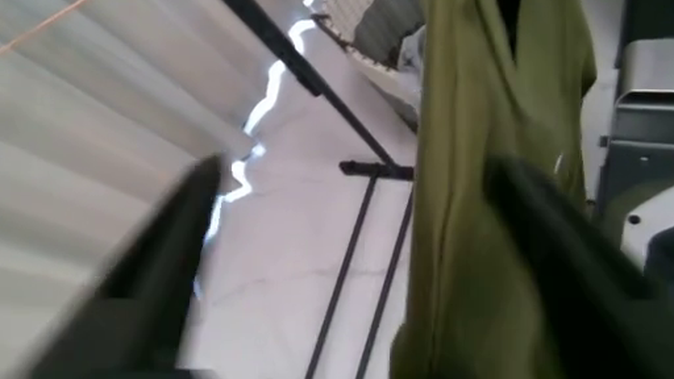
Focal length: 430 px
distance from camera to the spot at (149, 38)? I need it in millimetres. 1264 mm
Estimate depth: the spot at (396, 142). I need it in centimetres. 132.7 cm
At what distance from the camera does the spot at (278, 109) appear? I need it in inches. 65.4 in
